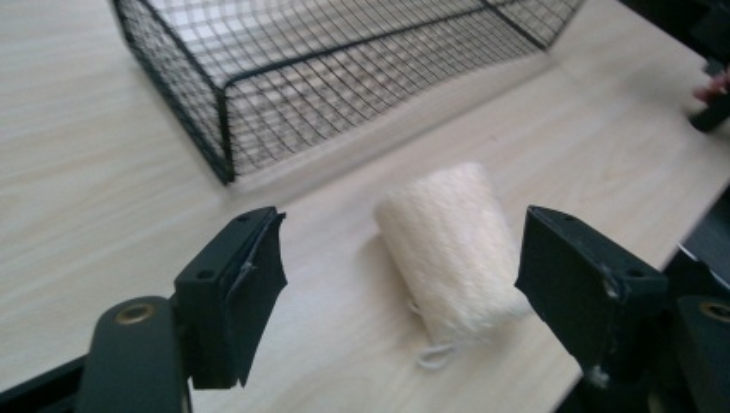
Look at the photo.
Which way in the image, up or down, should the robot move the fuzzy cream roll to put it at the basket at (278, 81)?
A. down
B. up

B.

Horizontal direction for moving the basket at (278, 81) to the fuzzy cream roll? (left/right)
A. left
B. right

B.

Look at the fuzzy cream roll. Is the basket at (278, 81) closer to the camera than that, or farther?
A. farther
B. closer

A.

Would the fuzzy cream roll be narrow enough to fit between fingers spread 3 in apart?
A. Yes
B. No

A.

